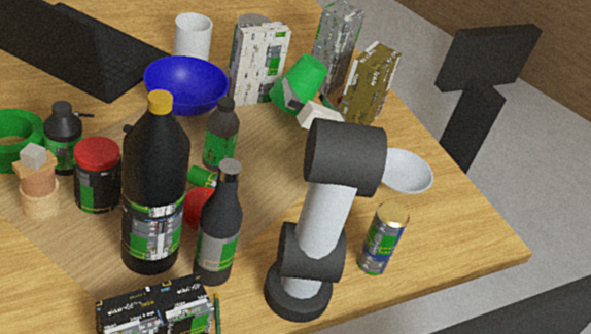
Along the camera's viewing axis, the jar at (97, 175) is 921 mm out.
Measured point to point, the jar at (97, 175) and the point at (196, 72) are 414 mm apart.
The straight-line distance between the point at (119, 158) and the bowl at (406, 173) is 565 mm.
